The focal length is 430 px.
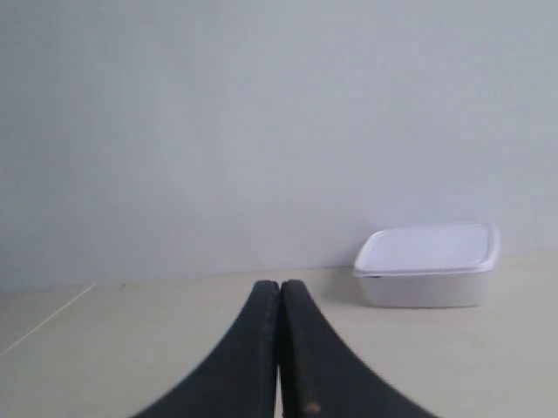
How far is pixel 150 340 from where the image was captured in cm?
74.1

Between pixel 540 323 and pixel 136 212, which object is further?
pixel 136 212

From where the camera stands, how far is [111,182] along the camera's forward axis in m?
0.839

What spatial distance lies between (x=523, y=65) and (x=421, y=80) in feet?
0.408

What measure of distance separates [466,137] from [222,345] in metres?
0.607

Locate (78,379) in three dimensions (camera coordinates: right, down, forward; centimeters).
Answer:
(-32.3, 30.0, 70.1)

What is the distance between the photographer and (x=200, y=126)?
2.407ft

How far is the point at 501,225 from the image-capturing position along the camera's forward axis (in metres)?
0.641

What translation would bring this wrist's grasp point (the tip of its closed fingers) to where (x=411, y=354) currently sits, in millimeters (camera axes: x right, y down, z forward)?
(164, 165, 410)

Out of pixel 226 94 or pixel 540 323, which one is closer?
pixel 540 323

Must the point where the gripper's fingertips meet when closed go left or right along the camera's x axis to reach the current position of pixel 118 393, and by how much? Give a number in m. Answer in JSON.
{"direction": "left", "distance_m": 0.232}

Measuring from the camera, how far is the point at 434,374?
1.611 ft

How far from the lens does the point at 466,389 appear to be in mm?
456

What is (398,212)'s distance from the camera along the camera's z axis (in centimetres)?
67.9

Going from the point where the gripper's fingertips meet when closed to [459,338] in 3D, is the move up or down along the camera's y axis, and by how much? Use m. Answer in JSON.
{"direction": "down", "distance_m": 0.145}

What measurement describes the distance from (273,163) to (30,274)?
0.696m

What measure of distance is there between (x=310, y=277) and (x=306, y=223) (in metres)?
0.110

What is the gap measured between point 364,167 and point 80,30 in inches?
20.78

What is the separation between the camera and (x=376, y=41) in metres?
0.601

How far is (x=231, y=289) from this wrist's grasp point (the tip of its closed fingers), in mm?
717

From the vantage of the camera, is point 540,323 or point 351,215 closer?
point 540,323

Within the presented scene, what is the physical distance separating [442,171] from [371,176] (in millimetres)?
102

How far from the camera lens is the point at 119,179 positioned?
2.725 feet

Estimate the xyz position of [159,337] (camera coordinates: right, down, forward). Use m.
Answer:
(-0.203, 0.246, 0.740)

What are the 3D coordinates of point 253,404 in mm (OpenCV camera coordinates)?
(-4, 31, 63)
